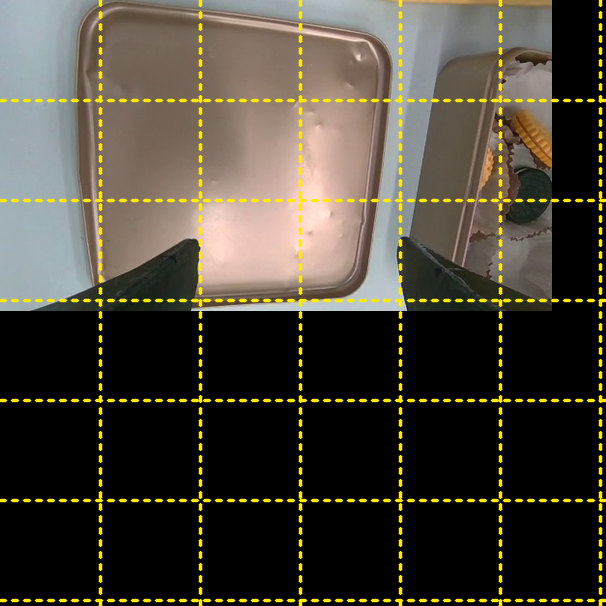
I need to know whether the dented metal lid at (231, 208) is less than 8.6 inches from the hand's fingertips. yes
